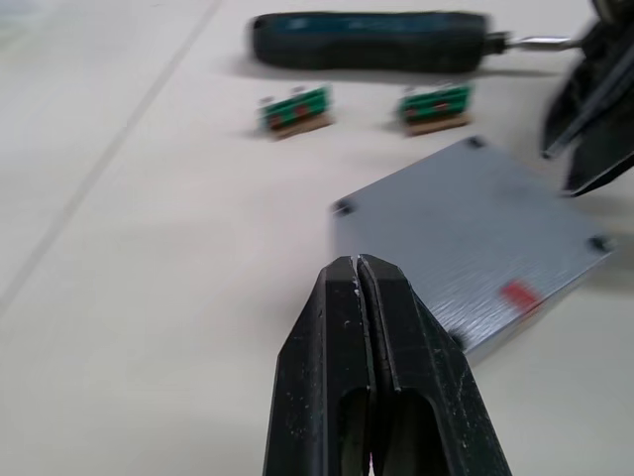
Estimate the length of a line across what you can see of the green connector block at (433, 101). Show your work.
Physical span ~ 1.7 cm
Endpoints: (432, 92), (437, 118)
Span in pixels = sqrt((437 - 432)**2 + (118 - 92)**2) = 26 px
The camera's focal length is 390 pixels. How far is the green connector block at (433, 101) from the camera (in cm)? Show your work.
Depth = focal length * physical span / span in pixels = 390 * 1.7 / 26 = 25.5 cm
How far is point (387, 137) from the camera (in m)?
0.253
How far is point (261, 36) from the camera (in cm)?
28.3
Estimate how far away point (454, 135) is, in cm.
25.0
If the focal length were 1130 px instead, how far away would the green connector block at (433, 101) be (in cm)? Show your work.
Depth = focal length * physical span / span in pixels = 1130 * 1.7 / 26 = 73.9 cm
